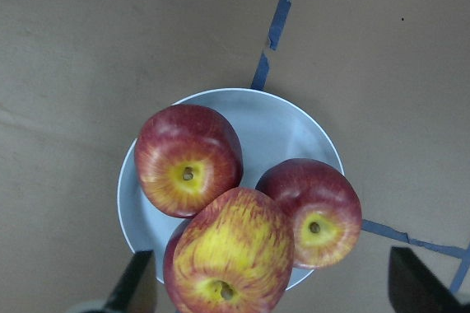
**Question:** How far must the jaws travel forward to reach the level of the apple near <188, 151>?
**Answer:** The apple near <188, 151>: 86mm.

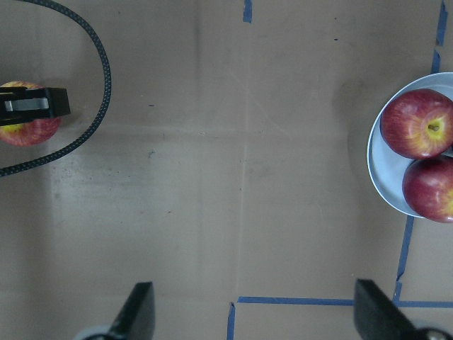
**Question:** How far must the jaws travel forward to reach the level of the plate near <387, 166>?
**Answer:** The plate near <387, 166>: 273mm.

